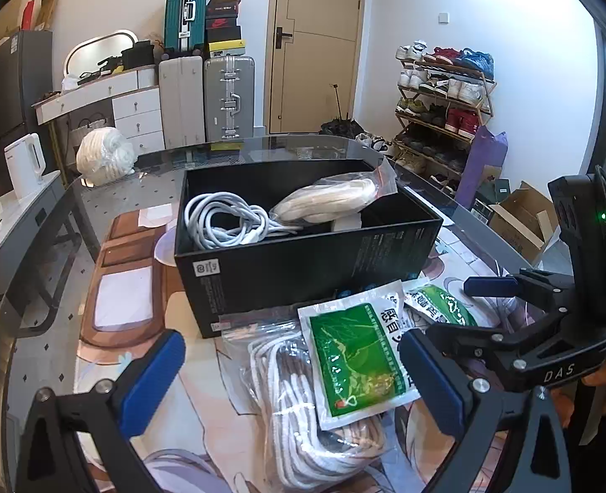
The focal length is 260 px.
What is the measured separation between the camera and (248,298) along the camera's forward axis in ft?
0.482

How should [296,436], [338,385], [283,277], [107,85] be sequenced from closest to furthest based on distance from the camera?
1. [296,436]
2. [338,385]
3. [283,277]
4. [107,85]

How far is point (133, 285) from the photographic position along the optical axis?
0.613ft

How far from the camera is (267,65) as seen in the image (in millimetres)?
1838

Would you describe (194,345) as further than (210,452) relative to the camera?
Yes

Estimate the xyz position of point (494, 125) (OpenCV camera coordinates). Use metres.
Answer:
(1.192, -0.765, 1.127)

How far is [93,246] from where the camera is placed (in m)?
0.224

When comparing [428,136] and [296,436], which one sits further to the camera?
[428,136]

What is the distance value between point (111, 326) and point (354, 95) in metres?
2.804

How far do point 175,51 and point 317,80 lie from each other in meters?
1.377

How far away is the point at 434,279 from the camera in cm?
22.9

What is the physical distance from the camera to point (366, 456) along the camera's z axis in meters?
0.089

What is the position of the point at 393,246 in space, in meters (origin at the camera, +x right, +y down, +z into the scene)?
(0.060, -0.001, 0.164)

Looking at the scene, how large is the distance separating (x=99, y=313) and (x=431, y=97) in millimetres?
1907

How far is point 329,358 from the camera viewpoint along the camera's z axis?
0.422 feet

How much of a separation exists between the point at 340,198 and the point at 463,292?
0.511 ft

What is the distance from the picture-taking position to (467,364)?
153mm

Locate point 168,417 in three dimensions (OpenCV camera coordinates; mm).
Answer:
(-79, 100, 111)

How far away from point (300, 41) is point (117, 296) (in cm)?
249.6

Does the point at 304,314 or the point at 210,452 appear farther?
the point at 304,314

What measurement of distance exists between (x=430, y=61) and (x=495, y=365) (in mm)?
1784

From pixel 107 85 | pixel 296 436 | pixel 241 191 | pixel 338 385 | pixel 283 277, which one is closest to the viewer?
pixel 296 436

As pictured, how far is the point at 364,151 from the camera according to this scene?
565mm
